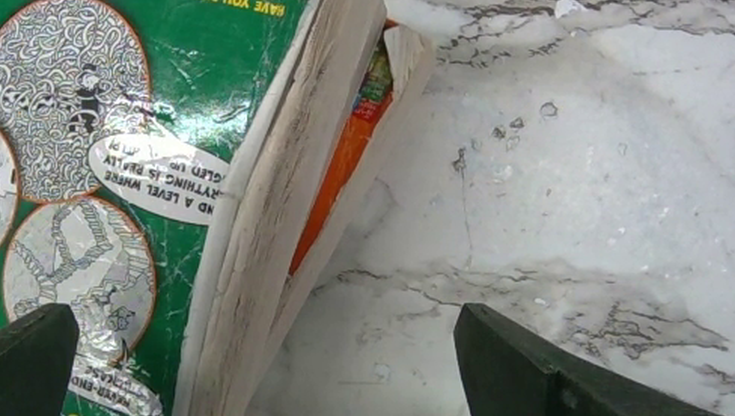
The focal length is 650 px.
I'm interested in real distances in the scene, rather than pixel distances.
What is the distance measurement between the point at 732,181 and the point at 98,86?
0.209 meters

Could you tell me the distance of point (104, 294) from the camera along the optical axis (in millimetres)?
156

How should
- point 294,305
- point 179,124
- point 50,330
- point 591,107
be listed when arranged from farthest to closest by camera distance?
point 591,107 > point 294,305 > point 179,124 > point 50,330

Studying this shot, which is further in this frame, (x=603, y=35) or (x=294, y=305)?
(x=603, y=35)

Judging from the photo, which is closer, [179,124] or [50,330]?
[50,330]

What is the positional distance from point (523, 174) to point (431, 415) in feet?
0.312

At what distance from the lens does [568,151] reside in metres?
0.244

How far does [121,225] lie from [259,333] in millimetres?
46

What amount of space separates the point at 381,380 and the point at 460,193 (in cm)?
7.6

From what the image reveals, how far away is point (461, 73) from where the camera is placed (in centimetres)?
24.9

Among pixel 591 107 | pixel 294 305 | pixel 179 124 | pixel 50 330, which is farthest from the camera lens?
pixel 591 107

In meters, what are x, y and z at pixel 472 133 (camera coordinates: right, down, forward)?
(0.038, -0.027, 0.247)

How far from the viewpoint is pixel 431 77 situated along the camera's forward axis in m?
0.250

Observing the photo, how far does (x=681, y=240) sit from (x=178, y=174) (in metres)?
0.177

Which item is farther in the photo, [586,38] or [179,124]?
[586,38]

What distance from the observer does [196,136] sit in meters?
0.155

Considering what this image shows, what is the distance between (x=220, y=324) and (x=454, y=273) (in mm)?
116

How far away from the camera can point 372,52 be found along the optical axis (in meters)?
0.204

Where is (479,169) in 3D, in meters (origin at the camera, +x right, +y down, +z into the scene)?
(0.040, -0.014, 0.247)

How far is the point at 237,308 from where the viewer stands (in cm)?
15.2

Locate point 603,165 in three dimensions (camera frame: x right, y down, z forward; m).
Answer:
(0.082, -0.015, 0.243)

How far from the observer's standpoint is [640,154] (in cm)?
24.2

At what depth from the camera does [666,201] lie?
0.789 feet
